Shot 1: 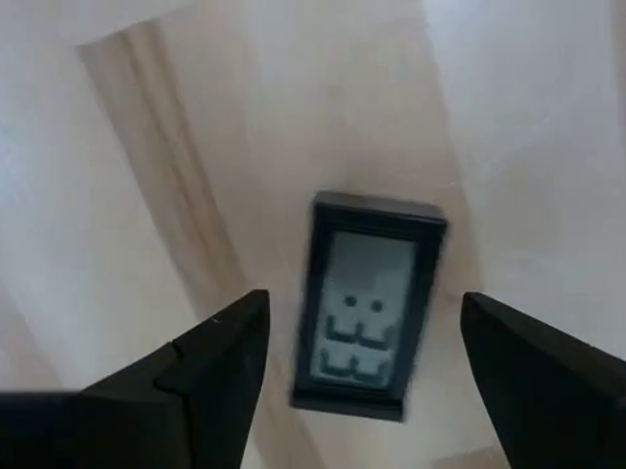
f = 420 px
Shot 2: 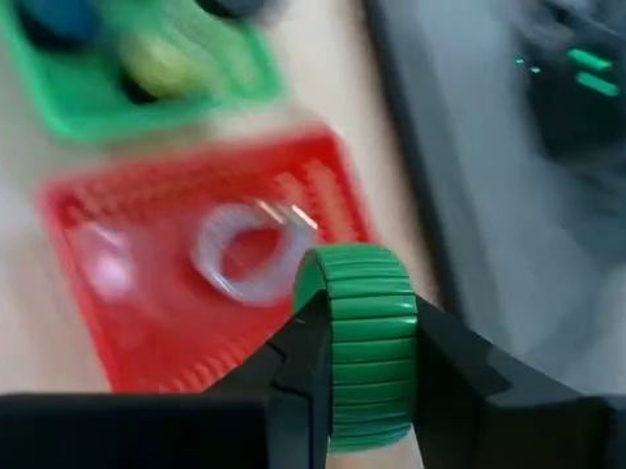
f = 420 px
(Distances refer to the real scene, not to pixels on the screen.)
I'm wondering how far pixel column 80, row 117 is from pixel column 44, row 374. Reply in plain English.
Straight-line distance, pixel column 44, row 374 to pixel column 80, row 117: 0.124 m.
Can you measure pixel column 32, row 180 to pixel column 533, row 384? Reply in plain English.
Straight-line distance, pixel column 32, row 180 to pixel column 533, row 384: 0.221 m.
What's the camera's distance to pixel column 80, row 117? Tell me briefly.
Pixel column 80, row 117 sits 0.217 m from the camera.
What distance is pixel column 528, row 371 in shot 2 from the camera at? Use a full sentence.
Pixel column 528, row 371 in shot 2 appears at a camera distance of 0.065 m.
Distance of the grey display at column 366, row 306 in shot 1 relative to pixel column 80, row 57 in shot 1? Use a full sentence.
The vector from pixel column 80, row 57 in shot 1 to the grey display at column 366, row 306 in shot 1 has a length of 0.100 m.
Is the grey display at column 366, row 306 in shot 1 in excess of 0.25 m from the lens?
no
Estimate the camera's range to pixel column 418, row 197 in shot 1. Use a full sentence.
The camera is separated from pixel column 418, row 197 in shot 1 by 0.119 m.
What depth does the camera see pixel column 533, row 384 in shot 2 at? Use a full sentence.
The depth of pixel column 533, row 384 in shot 2 is 0.060 m.
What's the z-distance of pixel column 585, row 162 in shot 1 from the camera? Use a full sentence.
Measured from the camera, pixel column 585, row 162 in shot 1 is 0.113 m away.
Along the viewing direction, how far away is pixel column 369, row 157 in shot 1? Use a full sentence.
Pixel column 369, row 157 in shot 1 sits 0.116 m from the camera.
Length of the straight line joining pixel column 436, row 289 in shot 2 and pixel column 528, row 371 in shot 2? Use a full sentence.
The actual distance between pixel column 436, row 289 in shot 2 and pixel column 528, row 371 in shot 2 is close to 0.310 m.
